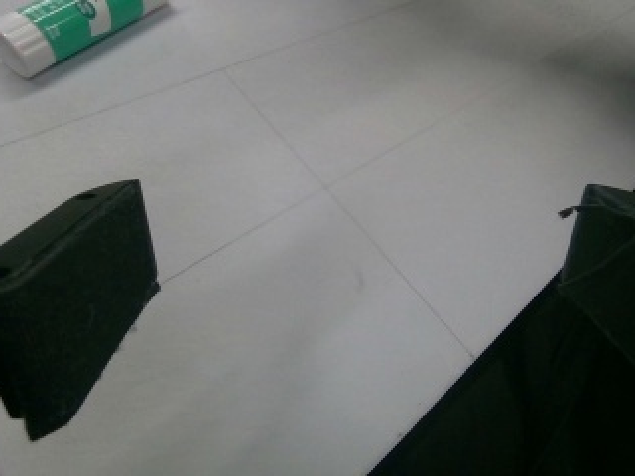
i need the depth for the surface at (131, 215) About 8.4 centimeters
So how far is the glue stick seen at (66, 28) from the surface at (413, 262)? About 20.0 centimeters
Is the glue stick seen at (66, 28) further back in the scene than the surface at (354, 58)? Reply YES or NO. NO
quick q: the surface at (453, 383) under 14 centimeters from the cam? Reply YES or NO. NO
